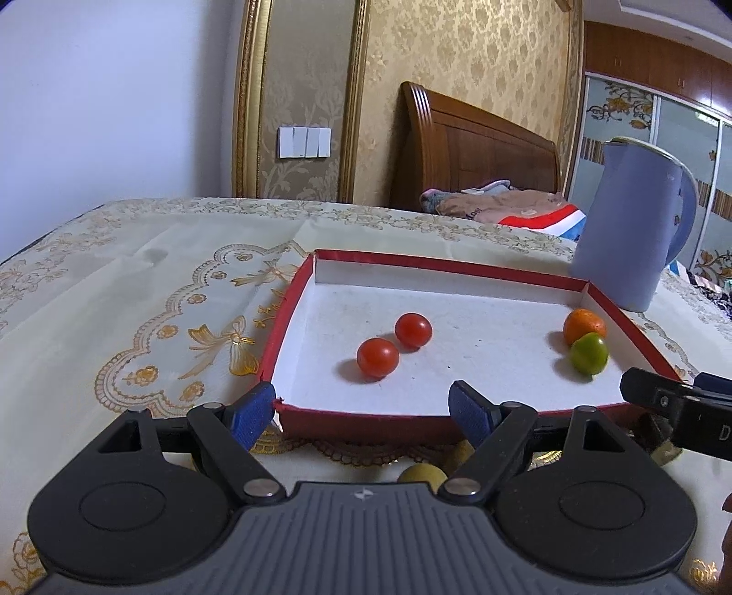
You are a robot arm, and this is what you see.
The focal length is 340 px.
<question>Tell me if the surface at (x=476, y=527) is beyond 2.8 centimeters from the camera. Write 1 for yes and 0 for no.</question>
<answer>1</answer>
<question>which is nearer, the surface at (x=149, y=425) or the surface at (x=239, y=126)</question>
<answer>The surface at (x=149, y=425), by the look of it.</answer>
<question>Find the distance between the surface at (x=141, y=122) and the surface at (x=144, y=344).</question>
<answer>~75.0 centimeters</answer>
<question>Would you say the surface at (x=558, y=298) or the surface at (x=158, y=88) is farther from the camera?</question>
<answer>The farther one is the surface at (x=158, y=88).</answer>
<question>43 centimeters: is the surface at (x=144, y=344) farther than that from the camera? Write 1 for yes and 0 for no.</question>
<answer>0</answer>
<question>Report the depth value at the surface at (x=141, y=122).</question>
<answer>About 64.0 centimeters from the camera.</answer>
<question>What's the straight distance from the surface at (x=239, y=126) over to the surface at (x=158, y=88)?</question>
<answer>Roughly 26.0 centimeters in a straight line.</answer>
